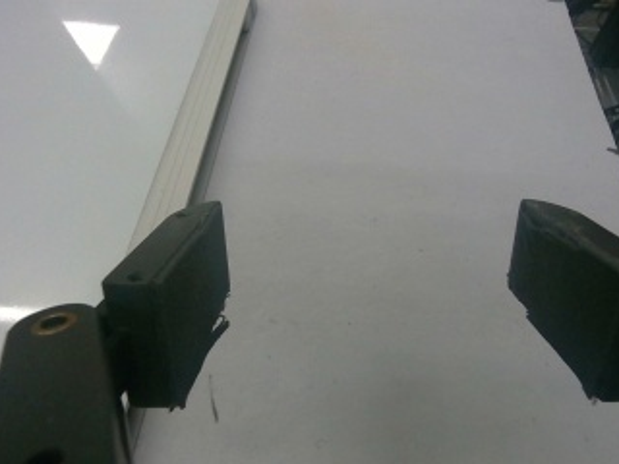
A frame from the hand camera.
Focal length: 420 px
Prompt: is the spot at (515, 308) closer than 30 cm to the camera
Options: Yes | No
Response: Yes

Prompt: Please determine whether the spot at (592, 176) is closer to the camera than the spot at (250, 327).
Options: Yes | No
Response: No

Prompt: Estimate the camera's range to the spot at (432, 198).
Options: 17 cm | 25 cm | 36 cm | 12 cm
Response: 17 cm

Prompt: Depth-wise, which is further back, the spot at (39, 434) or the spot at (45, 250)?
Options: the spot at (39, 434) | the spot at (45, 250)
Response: the spot at (45, 250)

